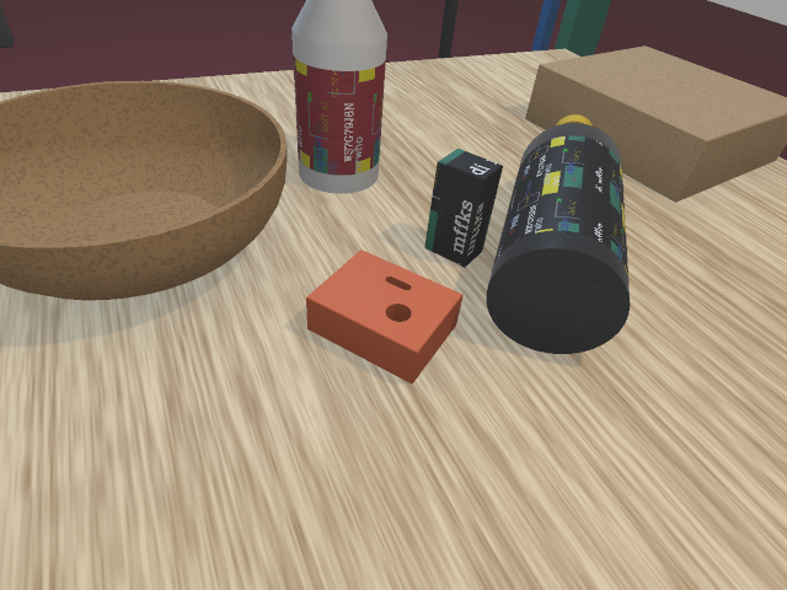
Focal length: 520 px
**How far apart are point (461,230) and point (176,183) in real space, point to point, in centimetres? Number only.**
20.0

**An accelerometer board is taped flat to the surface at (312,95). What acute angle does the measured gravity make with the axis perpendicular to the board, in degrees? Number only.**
90

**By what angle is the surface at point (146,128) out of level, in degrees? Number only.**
63

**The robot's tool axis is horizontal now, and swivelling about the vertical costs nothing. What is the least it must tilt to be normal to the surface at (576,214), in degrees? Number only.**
88

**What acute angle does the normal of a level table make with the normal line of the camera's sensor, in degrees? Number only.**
48

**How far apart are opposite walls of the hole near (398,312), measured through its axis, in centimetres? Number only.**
1.3

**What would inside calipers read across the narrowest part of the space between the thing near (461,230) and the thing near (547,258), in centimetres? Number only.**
0.9

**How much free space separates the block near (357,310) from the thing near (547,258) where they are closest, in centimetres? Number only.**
1.2

